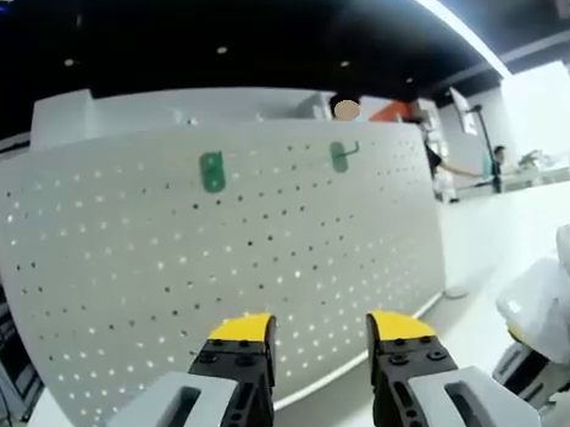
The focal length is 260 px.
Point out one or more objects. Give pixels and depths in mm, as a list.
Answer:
- green plate (211,171): 275 mm
- green hook (343,153): 363 mm
- white pegboard (216,261): 271 mm

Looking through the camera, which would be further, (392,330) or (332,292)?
(332,292)

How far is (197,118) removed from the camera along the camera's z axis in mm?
2604

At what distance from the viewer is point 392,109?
12.632 feet

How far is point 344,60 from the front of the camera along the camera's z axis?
288.3 centimetres

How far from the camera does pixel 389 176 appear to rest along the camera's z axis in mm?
408

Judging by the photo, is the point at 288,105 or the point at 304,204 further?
the point at 288,105

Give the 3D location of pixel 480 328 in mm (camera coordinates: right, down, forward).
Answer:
(302, 195, 298)

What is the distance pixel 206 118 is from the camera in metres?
2.653

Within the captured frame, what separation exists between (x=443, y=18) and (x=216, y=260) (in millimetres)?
3065

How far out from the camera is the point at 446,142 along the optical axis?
417.5 centimetres

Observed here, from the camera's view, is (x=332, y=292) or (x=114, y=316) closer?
(x=114, y=316)

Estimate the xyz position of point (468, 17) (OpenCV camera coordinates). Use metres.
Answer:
(2.241, -2.470, 1.939)

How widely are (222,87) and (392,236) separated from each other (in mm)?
2941

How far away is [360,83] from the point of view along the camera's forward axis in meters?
3.414

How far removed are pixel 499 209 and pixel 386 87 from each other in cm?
333.8

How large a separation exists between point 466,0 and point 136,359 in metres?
3.715

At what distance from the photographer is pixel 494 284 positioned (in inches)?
15.70
